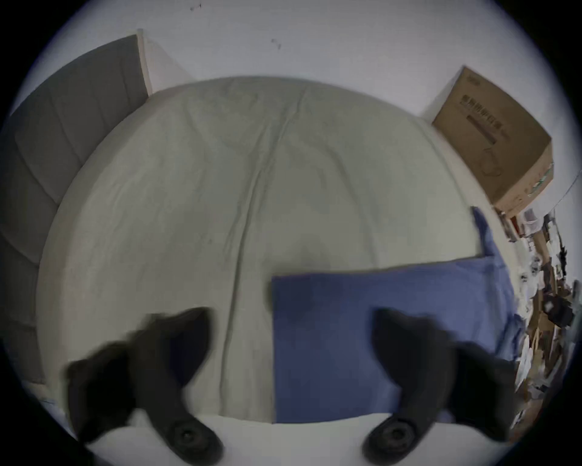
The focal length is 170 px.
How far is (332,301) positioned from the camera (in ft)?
0.490

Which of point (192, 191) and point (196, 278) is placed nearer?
point (196, 278)

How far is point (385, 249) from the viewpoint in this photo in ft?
0.625

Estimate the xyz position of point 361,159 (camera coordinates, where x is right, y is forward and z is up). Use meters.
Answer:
(0.124, 0.272, 0.132)

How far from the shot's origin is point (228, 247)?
0.550 feet

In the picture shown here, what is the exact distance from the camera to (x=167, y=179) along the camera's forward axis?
20.0 centimetres

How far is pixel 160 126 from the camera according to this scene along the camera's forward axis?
10.72 inches

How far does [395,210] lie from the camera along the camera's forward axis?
224mm

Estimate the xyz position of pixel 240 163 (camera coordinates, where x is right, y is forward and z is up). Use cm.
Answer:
(-7.2, 22.6, 10.0)

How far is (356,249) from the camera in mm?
185

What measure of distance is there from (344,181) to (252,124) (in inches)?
8.21

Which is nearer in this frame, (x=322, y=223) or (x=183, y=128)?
(x=322, y=223)

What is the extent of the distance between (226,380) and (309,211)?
19.8 centimetres

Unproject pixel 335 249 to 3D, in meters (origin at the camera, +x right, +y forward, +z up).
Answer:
(0.048, 0.182, -0.017)

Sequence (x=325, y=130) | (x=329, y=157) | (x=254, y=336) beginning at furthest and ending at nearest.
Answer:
1. (x=325, y=130)
2. (x=329, y=157)
3. (x=254, y=336)

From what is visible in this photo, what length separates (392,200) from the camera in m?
0.234

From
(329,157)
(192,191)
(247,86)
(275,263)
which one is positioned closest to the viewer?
(275,263)

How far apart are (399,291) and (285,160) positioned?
22.9cm

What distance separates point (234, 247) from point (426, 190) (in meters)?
0.358

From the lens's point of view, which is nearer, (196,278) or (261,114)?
(196,278)

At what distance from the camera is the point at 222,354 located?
0.120 m

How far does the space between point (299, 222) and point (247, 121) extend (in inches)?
9.88

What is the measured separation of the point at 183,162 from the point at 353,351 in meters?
0.325
